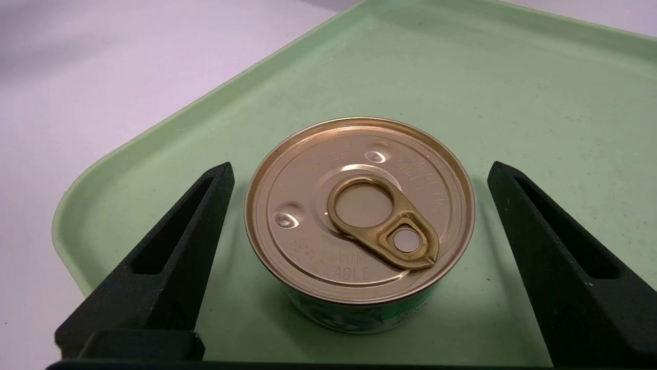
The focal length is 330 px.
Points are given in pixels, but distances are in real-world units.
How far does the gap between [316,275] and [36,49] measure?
11.70 inches

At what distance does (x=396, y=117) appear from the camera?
0.167 metres

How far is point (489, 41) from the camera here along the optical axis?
20.1 cm

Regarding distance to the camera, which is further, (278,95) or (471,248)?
(278,95)

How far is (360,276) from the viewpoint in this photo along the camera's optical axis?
8.3 centimetres

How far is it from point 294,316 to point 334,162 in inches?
2.10

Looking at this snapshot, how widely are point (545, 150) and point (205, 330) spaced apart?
15.5 cm

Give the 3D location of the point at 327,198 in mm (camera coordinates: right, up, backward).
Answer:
(-1, -3, -99)

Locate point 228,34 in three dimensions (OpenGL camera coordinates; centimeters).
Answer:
(-7.3, 10.8, -23.5)

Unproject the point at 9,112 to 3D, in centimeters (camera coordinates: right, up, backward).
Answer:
(-19.4, 4.5, -20.0)

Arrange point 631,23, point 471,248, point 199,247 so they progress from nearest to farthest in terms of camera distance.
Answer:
1. point 199,247
2. point 471,248
3. point 631,23

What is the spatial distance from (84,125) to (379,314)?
19.4 cm

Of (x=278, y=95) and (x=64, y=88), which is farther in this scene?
(x=64, y=88)

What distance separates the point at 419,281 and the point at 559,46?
189mm

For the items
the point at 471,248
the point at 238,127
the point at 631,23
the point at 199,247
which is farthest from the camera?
the point at 631,23

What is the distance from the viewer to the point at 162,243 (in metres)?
0.083

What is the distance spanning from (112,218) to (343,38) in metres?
0.168

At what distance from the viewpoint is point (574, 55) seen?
0.185 meters

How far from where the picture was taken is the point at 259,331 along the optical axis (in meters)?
0.110

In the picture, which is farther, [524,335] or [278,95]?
[278,95]

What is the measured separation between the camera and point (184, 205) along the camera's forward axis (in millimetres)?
93

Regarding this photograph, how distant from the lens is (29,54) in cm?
24.2

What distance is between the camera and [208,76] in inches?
8.07
